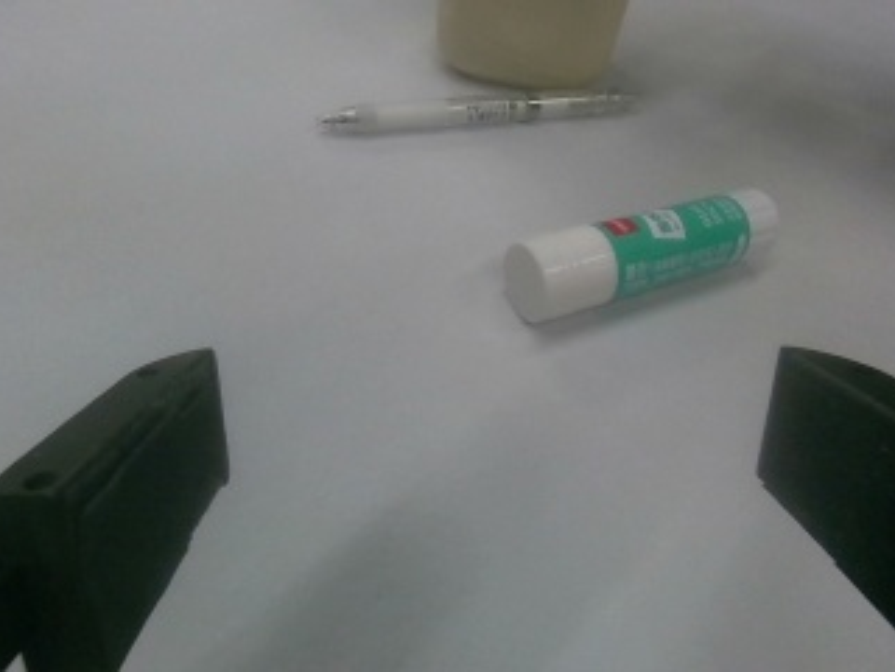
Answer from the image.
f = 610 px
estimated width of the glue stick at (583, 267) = 1 in
